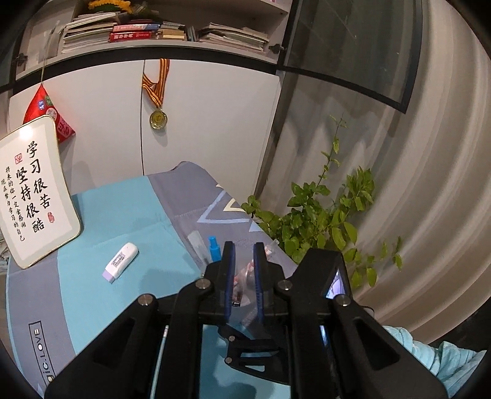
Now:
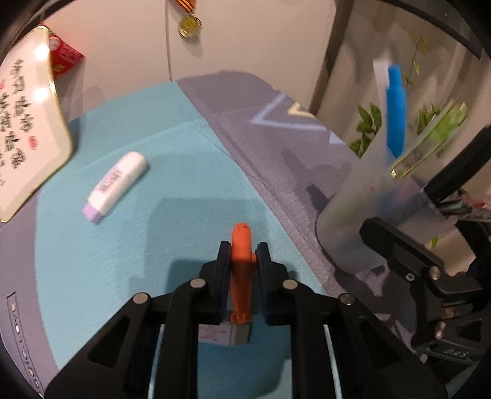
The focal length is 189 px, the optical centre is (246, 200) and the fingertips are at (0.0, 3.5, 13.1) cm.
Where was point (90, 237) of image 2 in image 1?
[109, 291]
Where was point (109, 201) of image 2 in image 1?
[119, 271]
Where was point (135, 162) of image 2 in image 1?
[132, 250]
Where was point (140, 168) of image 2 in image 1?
[135, 253]
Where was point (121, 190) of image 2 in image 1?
[124, 265]
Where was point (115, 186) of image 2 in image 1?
[122, 263]
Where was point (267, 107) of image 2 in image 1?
[210, 207]
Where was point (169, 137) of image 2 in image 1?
[148, 232]
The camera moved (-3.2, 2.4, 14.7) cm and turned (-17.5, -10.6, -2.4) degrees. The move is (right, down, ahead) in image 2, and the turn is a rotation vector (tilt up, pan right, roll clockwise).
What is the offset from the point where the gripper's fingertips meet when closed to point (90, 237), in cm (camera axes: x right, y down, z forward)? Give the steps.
In image 1: (109, 291)
Lens distortion: too large to triangulate
Depth by eye ≈ 12.0 cm
Right of the camera ≈ -13.6 cm
Down from the camera ≈ 3.3 cm
From the fingertips = (right, down, depth) - fingertips = (-13.6, 3.3, 12.0) - (0.0, 3.5, 13.1) = (-13.6, -0.2, -1.1) cm
Between the fingers? no
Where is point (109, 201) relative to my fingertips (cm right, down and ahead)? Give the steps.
In image 1: (119, 271)
Lens distortion: too large to triangulate
Depth by eye ≈ 13.1 cm
Right of the camera ≈ -11.9 cm
Down from the camera ≈ 0.1 cm
From the fingertips = (right, down, depth) - fingertips = (-11.9, 0.1, 13.1) - (0.0, 3.5, 13.1) = (-11.9, -3.4, 0.0) cm
Between the fingers? no
